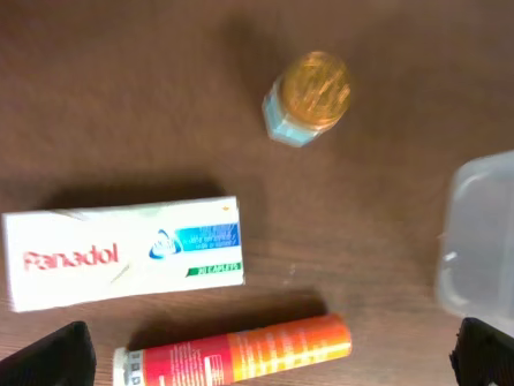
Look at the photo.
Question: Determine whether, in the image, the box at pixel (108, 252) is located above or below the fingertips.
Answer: above

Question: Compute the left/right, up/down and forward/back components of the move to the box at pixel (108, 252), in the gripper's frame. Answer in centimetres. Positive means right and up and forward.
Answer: (-9.0, -3.8, 9.9)

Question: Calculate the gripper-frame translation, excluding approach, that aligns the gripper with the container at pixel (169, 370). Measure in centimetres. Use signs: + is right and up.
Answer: (-5.9, -9.9)

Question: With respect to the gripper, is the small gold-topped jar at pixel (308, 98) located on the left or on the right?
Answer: right

